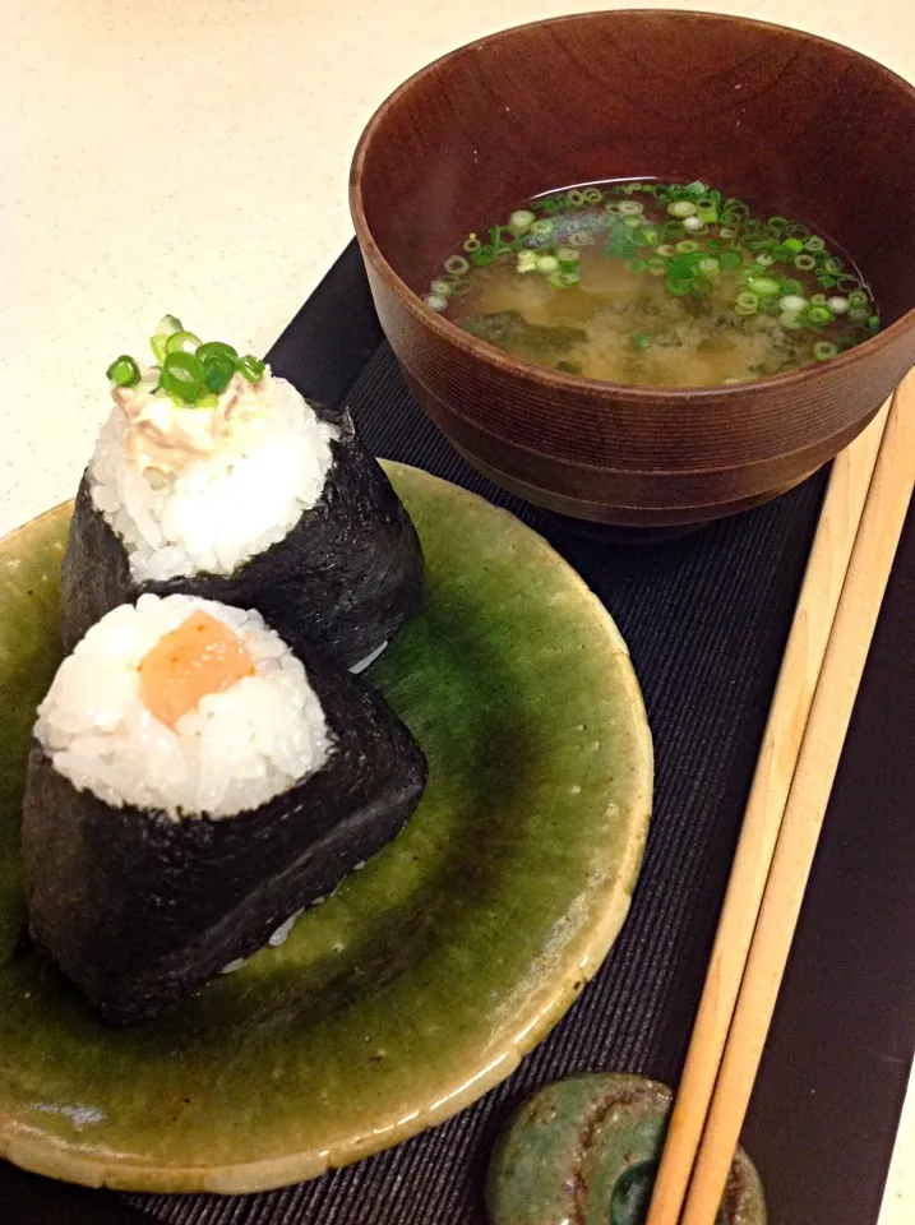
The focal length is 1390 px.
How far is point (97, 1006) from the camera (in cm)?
25.0
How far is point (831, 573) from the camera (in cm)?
31.1
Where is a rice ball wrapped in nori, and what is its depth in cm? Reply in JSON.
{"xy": [195, 798], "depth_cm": 24.1}
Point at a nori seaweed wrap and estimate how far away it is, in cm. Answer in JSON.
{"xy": [207, 867], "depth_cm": 24.5}
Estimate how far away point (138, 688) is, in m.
0.242
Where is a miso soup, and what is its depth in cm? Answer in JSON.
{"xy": [655, 289], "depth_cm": 33.2}
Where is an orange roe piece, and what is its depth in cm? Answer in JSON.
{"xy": [192, 666], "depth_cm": 24.3}
